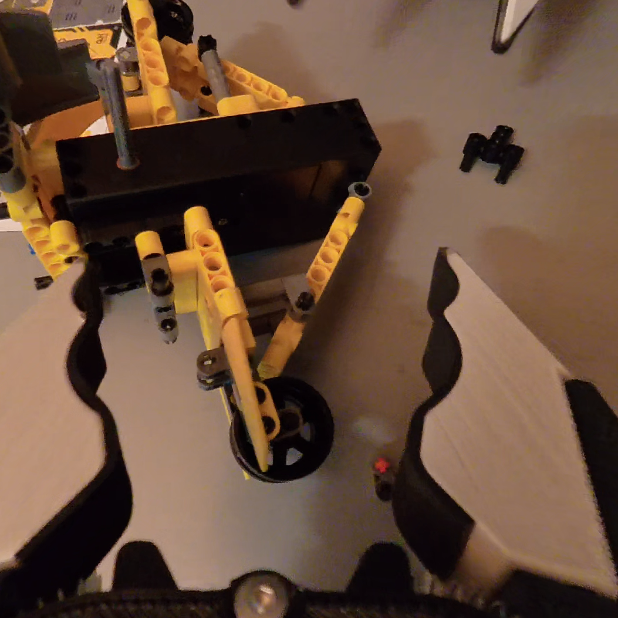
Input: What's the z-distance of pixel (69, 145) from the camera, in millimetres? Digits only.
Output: 140
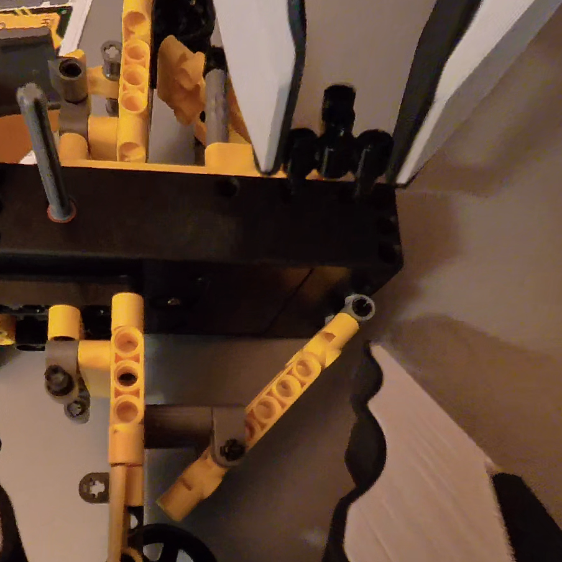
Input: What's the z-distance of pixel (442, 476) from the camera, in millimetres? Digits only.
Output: 86
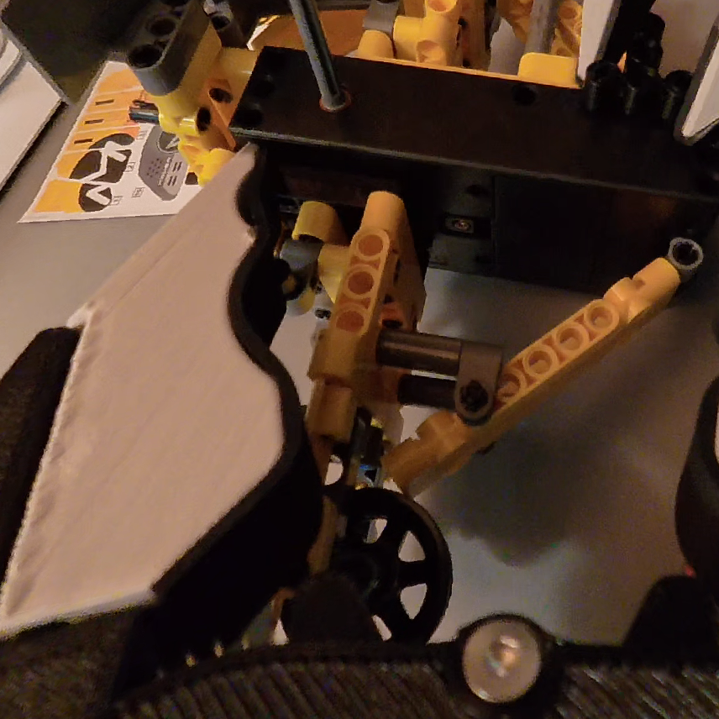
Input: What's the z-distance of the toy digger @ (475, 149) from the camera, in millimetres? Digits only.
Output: 131
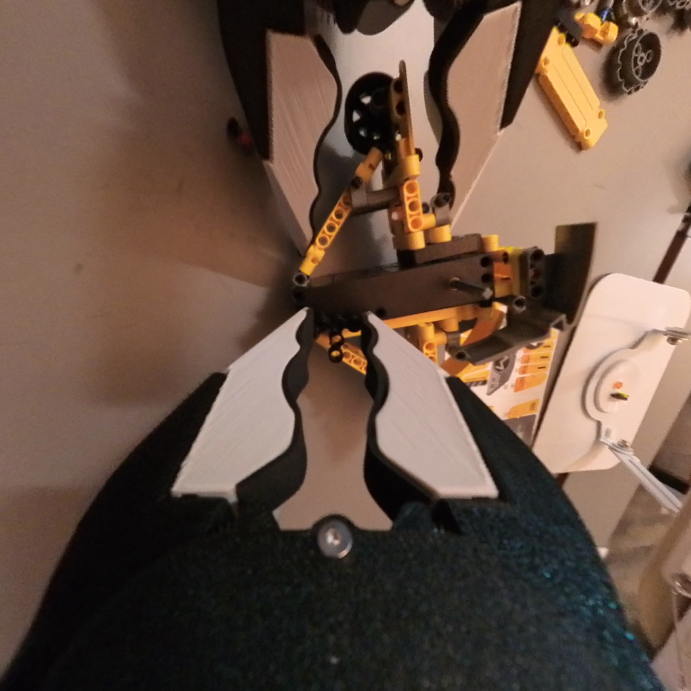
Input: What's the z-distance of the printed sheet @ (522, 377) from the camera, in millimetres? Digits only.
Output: 307
